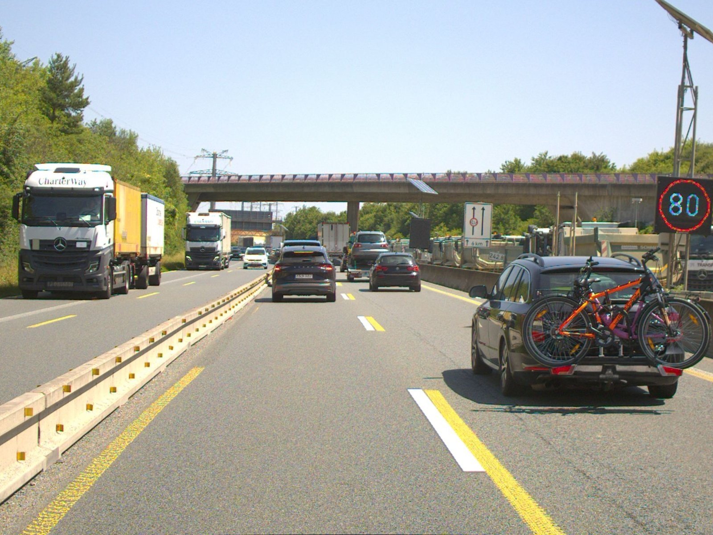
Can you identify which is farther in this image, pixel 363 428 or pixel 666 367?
pixel 666 367

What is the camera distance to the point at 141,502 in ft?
29.7

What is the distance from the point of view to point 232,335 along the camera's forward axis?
26.0 metres

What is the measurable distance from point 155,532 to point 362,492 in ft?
5.67

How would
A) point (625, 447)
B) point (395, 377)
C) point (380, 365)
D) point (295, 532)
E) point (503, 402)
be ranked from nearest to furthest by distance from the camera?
point (295, 532), point (625, 447), point (503, 402), point (395, 377), point (380, 365)

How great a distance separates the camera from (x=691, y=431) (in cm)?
1274

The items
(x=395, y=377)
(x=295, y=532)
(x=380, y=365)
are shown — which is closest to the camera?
(x=295, y=532)

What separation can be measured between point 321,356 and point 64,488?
1140 centimetres

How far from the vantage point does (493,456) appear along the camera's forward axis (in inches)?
442

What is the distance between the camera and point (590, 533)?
8.16 metres

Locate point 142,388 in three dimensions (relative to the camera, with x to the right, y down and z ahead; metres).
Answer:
(-2.09, 1.18, 14.88)

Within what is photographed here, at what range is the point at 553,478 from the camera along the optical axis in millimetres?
10194

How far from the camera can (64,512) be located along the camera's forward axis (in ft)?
28.4

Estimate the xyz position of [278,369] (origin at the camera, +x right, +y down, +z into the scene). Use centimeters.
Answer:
(-96, 124, 1875)

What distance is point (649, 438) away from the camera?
40.4 ft

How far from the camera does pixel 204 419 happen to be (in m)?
13.4

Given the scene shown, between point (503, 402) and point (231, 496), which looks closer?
point (231, 496)

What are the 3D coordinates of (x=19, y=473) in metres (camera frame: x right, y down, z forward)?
(-2.05, 1.24, 9.24)

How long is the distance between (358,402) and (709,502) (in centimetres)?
601

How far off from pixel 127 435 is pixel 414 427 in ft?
8.08

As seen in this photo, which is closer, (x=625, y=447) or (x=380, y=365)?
(x=625, y=447)

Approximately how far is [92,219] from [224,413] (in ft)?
103

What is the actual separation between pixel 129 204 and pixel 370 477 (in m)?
35.5
